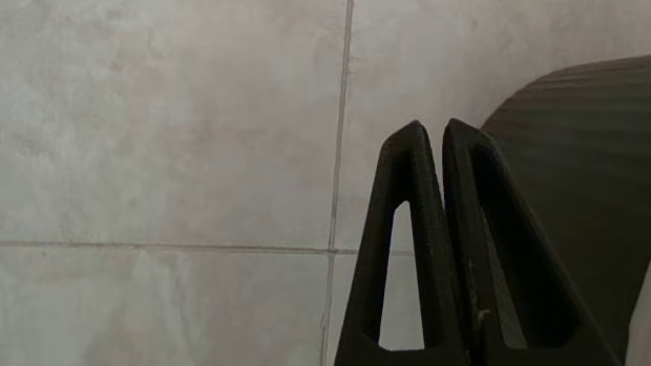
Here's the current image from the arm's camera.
Q: Tell me which of the bin at [607, 175] and the surface at [528, 4] sits nearer to the lens.
A: bin at [607, 175]
Q: Estimate the distance that separates the bin at [607, 175] and the surface at [163, 289]. (Unit: mm)
A: 253
Q: What depth would a depth sensor at the camera report for the surface at [163, 289], in mm?
A: 395
Q: is the surface at [113, 83] further away than 270 mm from cam
A: Yes.
